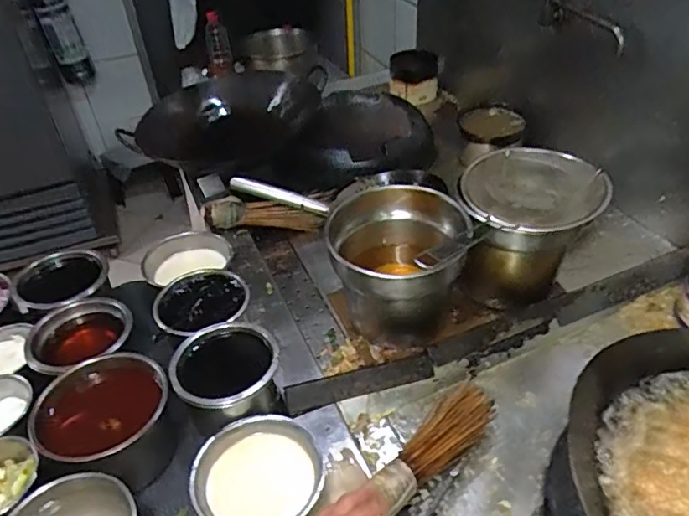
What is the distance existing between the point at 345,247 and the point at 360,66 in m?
1.97

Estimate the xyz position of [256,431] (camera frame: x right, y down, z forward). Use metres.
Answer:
(-0.124, 0.247, 0.781)

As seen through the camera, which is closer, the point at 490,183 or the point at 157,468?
the point at 157,468

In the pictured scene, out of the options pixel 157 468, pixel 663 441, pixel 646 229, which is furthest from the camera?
pixel 646 229

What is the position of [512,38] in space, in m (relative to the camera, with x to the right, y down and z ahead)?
(0.441, -0.576, 1.443)

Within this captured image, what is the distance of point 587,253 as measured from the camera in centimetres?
116.7

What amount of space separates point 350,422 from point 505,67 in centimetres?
108.0

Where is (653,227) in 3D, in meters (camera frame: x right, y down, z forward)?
(0.668, -0.066, 1.188)

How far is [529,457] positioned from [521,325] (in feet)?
0.78

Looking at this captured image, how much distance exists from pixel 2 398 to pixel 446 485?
2.205ft

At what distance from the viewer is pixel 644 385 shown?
2.428 ft

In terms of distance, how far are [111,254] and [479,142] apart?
1.56 meters

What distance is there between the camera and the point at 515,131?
1.38 meters

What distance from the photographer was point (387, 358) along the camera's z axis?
0.95 metres

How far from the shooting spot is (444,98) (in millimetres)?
1749

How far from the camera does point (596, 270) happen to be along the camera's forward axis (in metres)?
1.10

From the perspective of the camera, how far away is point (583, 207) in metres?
0.91

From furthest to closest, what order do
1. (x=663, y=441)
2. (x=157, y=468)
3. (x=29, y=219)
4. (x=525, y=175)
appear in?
(x=29, y=219), (x=525, y=175), (x=157, y=468), (x=663, y=441)

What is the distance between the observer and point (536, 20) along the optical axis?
4.372 feet

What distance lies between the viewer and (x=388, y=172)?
48.09 inches

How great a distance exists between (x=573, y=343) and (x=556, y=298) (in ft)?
0.28

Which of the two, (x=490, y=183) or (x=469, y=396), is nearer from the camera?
(x=469, y=396)
